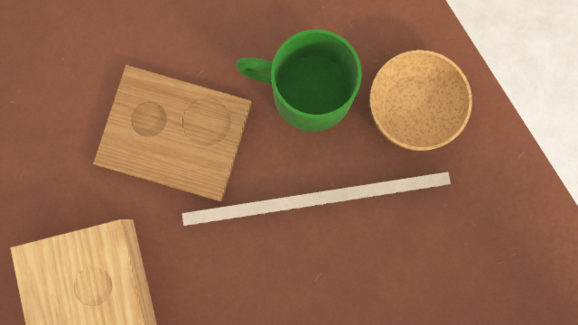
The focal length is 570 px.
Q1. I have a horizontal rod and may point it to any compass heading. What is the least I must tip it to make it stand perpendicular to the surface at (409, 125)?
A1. 90 degrees.

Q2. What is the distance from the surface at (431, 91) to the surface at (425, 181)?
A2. 9.6 centimeters.

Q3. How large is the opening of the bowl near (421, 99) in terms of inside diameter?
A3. 9.4 centimeters.

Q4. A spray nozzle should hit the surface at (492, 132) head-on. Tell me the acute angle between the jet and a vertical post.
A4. 0 degrees.

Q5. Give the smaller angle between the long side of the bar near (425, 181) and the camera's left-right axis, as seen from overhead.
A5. 9 degrees.

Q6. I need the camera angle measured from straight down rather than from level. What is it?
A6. 6 degrees.

